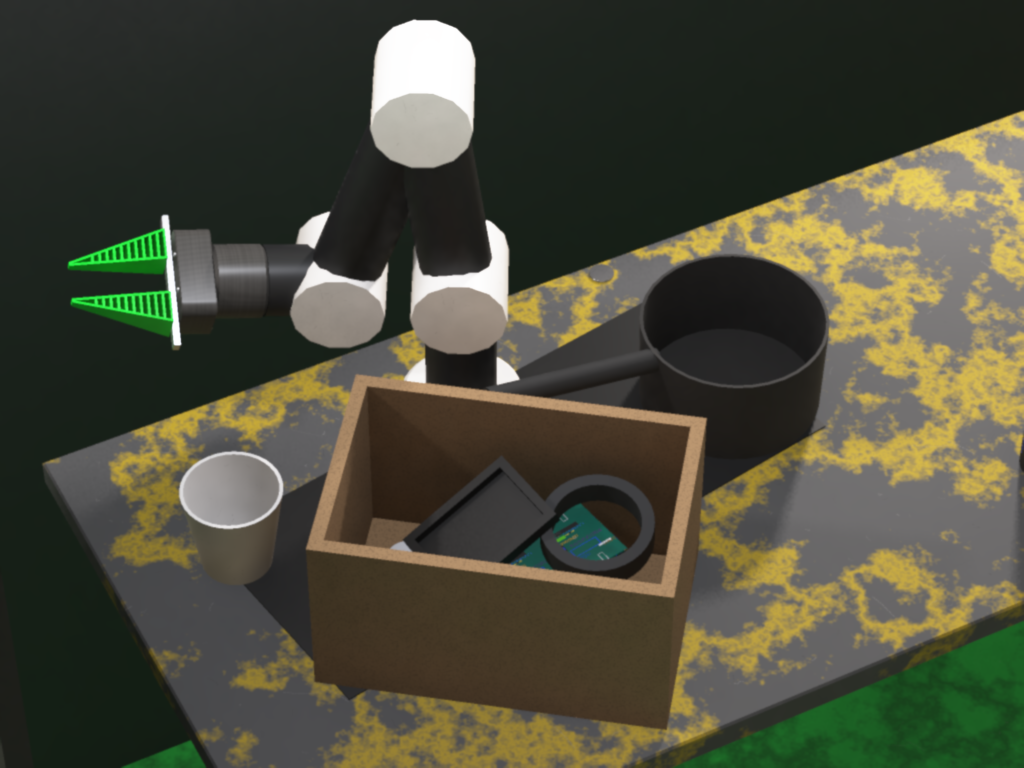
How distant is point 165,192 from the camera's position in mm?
3243

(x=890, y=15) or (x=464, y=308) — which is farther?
(x=890, y=15)

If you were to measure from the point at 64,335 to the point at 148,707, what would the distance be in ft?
2.007

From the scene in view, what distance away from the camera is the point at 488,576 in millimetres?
2687

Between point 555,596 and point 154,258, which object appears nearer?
point 555,596

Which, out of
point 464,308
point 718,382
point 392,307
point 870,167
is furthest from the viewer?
point 392,307

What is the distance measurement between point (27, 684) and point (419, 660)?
38.17 inches

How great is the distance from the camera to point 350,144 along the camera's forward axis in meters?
3.319

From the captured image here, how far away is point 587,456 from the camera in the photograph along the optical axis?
2.845 m

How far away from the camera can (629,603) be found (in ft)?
8.796

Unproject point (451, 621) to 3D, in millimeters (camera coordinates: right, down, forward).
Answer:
(-49, 194, 2736)

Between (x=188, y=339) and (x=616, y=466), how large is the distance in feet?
2.289

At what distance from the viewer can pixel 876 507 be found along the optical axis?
2964 millimetres

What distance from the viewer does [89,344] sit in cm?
333.2

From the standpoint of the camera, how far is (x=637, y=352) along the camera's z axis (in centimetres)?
296.1

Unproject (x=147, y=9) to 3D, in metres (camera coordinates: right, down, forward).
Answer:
(-0.336, -0.345, 3.079)

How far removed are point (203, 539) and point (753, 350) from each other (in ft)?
1.857
